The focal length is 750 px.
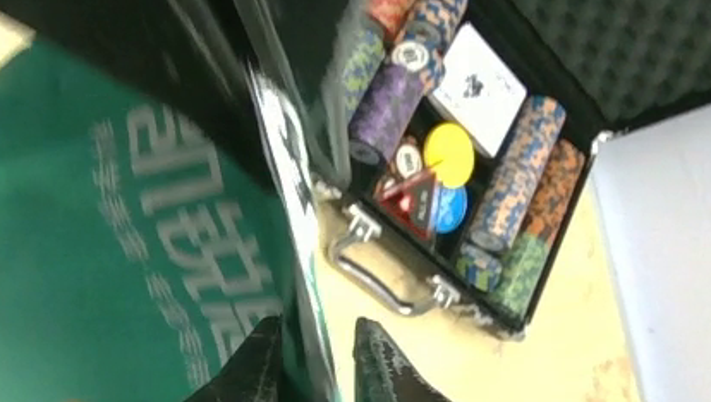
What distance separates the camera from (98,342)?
0.17 meters

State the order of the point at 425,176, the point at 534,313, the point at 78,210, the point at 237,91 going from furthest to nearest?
the point at 534,313
the point at 425,176
the point at 78,210
the point at 237,91

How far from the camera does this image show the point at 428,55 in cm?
56.4

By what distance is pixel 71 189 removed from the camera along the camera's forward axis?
0.16 metres

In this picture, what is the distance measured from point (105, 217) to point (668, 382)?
2.545 ft

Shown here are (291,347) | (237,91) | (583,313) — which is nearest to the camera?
(237,91)

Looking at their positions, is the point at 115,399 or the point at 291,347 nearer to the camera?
the point at 291,347

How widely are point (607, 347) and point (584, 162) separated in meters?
0.21

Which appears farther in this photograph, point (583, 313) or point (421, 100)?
point (583, 313)

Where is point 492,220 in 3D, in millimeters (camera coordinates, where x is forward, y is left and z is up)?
(607, -110, -16)

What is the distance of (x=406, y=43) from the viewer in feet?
1.81

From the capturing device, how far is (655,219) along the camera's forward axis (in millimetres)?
742

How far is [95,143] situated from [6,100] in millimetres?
26

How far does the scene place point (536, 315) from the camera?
0.70 meters

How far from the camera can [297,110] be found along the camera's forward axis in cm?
10.1

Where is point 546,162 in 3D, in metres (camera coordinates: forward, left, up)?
(0.647, -0.163, 0.032)

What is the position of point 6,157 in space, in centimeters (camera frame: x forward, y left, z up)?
(16.4, 7.8, 1.0)

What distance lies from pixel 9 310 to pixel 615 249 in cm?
69.5

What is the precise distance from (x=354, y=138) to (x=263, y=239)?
0.39 metres

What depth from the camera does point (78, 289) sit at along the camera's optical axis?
0.552 ft

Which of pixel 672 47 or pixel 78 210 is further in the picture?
pixel 672 47

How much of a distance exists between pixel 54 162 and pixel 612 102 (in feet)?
1.95

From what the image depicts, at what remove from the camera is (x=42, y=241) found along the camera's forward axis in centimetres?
16.8
